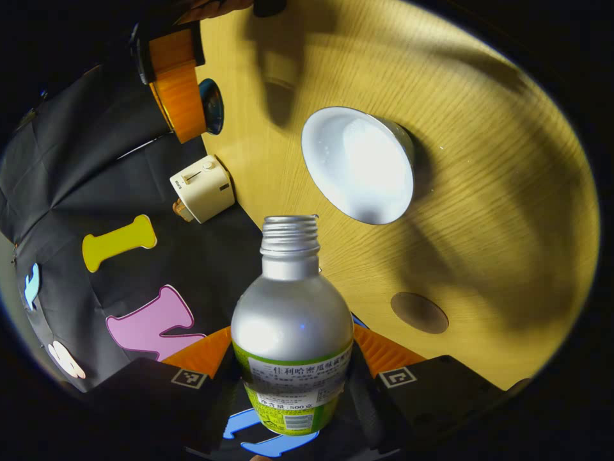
What distance separates the spot at pixel (253,313) from the camera?
Approximately 2.9 inches.

Is the green label or is the spot at pixel (200,167) the farther one from the camera? Write "skip" for anything that's not in the picture.
The spot at pixel (200,167) is the farther one.

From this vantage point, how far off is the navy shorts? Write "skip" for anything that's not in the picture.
skip

